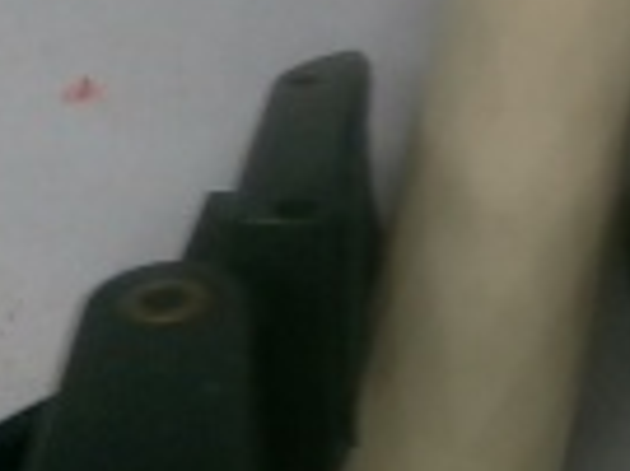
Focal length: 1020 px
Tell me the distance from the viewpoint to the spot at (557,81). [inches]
Its depth is about 3.3 in.
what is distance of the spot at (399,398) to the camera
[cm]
About 8.2 cm.
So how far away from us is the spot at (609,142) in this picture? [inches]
Approximately 3.4 in.
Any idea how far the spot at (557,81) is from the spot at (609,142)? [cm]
Just about 0.7 cm.
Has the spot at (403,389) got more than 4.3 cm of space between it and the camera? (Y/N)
Y
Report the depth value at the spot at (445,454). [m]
About 0.081 m.
